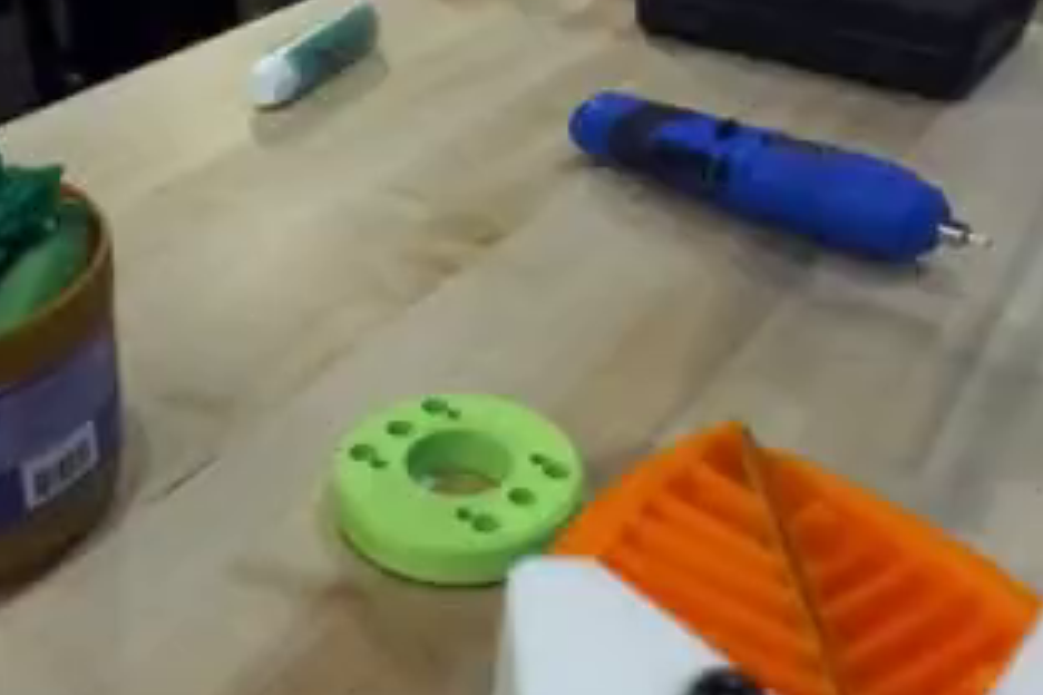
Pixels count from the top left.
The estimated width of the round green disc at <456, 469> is 84 millimetres.
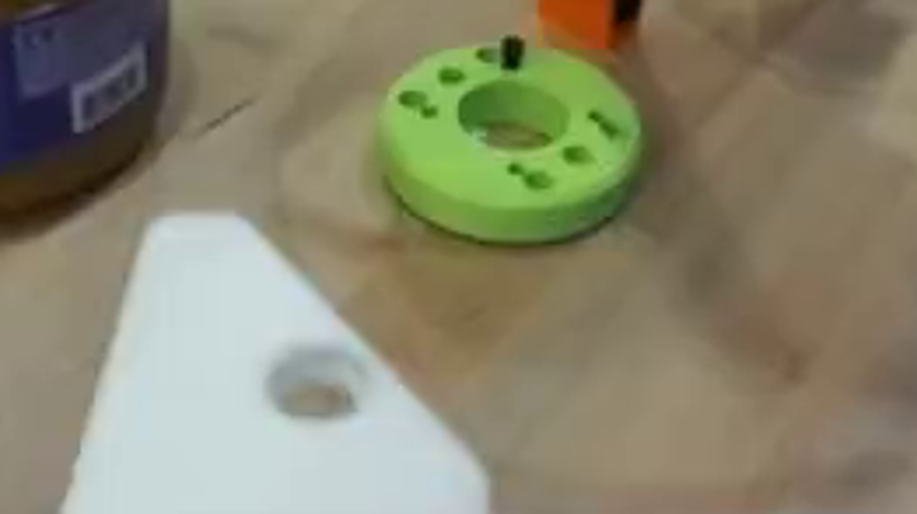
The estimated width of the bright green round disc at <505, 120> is 87 millimetres.
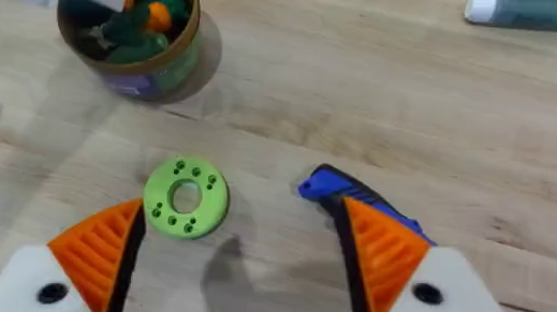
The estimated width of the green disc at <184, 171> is 90 millimetres.
